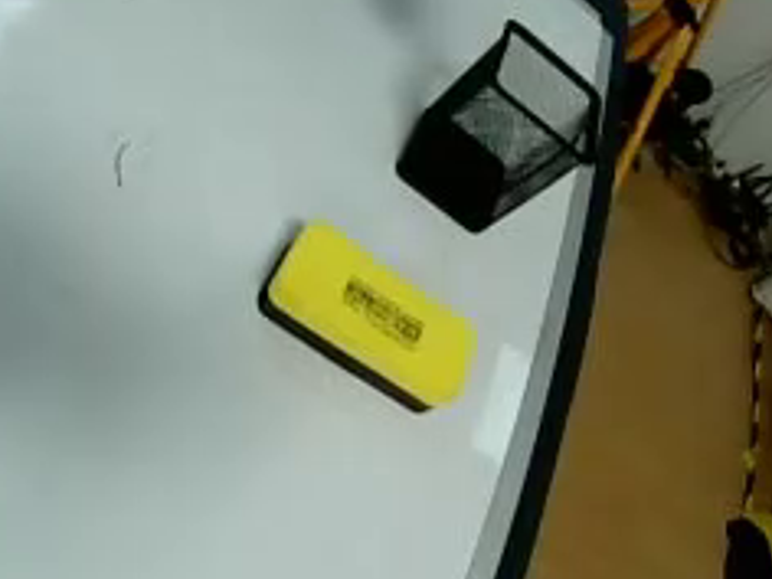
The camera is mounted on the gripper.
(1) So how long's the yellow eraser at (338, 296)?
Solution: 11.1 centimetres.
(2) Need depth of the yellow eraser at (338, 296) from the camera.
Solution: 33.1 centimetres.
